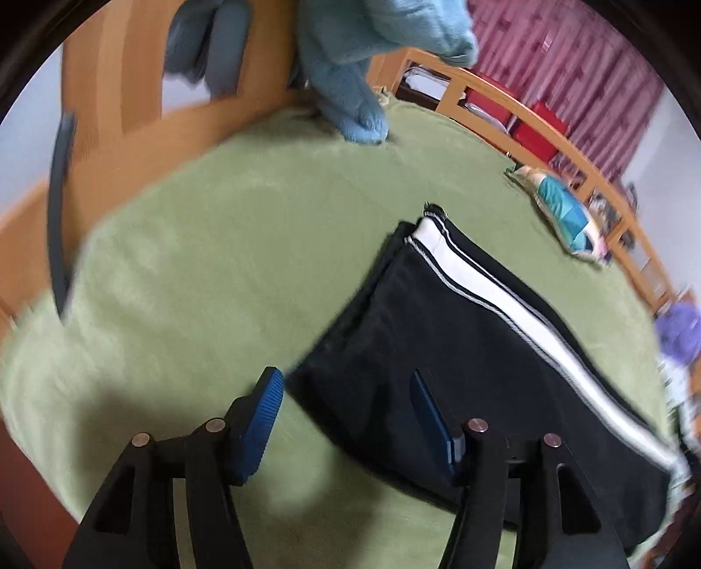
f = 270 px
Query: Next: depth of the point at (358, 359) minus depth of the point at (243, 376). No need to be exact. Use a full sentence.
Result: The point at (358, 359) sits deeper in the scene than the point at (243, 376), by 29 millimetres.
Query: What is the depth value of the point at (495, 223)? No need to be exact. Use a full sentence.
Result: In camera coordinates, the point at (495, 223) has a depth of 390 millimetres.
Query: How far away does the point at (116, 340) sit from the point where this was shot? No need to be exact. Use a full sentence.
Result: The point at (116, 340) is at a depth of 109 millimetres.
